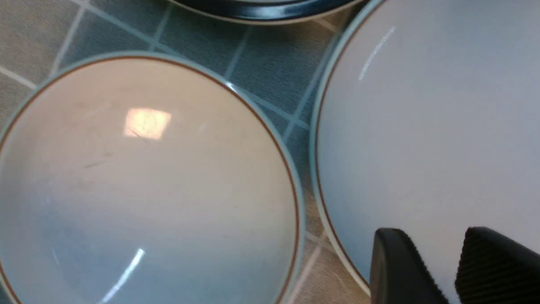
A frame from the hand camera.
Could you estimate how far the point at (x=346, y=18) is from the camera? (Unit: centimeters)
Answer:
~18.9 centimeters
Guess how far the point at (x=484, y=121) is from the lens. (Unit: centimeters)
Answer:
~18.5 centimeters
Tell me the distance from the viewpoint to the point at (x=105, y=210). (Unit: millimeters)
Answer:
~196 millimeters
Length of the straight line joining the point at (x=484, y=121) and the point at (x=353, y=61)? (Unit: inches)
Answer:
~2.7 inches
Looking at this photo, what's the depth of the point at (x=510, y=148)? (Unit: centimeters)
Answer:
~18.5 centimeters
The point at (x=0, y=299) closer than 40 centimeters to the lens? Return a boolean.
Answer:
true
